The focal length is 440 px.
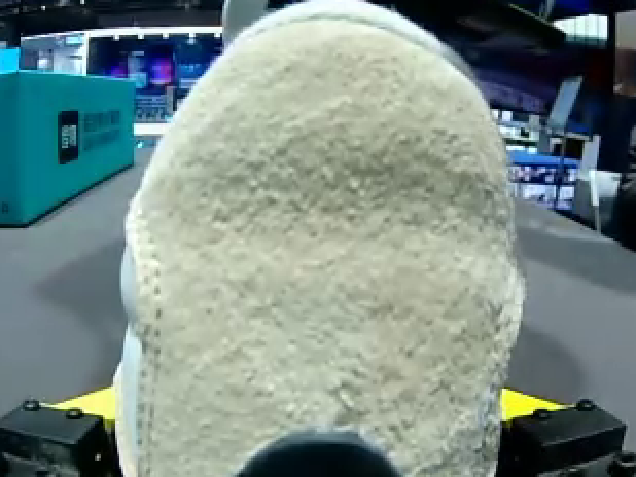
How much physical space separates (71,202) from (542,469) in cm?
47.9

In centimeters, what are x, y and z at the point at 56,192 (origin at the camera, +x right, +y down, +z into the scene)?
(-26.8, -4.6, 38.8)

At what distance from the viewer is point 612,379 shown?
17.1 cm

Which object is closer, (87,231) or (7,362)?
(7,362)

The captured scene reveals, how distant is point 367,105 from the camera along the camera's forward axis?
5.5 cm

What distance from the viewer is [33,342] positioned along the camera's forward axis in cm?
17.4

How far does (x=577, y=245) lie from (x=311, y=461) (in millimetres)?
437

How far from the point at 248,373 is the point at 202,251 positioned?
17 millimetres

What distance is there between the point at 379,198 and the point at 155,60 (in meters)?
5.849

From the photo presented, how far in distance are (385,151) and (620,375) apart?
0.203 meters

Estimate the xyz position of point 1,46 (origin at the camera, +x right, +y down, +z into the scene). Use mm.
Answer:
(-4306, -2558, 4301)

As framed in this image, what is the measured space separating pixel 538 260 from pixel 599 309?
0.317ft

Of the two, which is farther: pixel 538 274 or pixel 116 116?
pixel 116 116

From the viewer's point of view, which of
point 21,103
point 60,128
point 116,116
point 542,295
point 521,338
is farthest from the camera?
point 116,116

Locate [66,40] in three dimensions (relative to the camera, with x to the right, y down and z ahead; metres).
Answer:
(-3.354, -2.607, 4.653)

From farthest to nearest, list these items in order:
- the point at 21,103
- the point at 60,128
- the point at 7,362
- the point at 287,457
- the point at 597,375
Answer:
the point at 60,128 > the point at 21,103 > the point at 597,375 > the point at 7,362 > the point at 287,457

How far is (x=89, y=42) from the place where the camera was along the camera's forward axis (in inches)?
184.46

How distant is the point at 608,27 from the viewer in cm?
366.3

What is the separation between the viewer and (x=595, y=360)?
188 mm

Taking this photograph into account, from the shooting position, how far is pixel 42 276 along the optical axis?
24.3 centimetres

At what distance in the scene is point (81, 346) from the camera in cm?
17.9

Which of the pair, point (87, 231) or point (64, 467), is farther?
point (87, 231)

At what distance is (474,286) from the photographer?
5.6 centimetres
